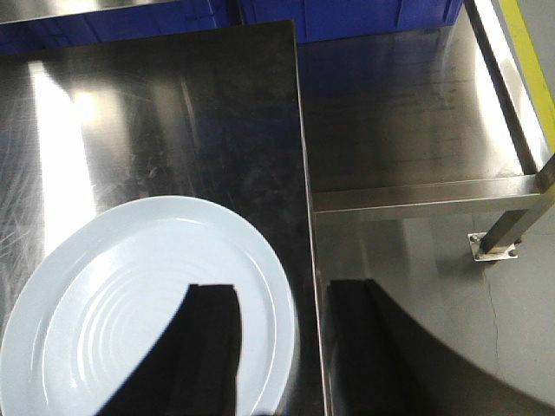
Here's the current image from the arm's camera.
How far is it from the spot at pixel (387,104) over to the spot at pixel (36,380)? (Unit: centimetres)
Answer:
about 78.2 cm
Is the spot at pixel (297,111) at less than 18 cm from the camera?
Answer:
no
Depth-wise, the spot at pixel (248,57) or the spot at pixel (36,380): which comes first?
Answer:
the spot at pixel (36,380)
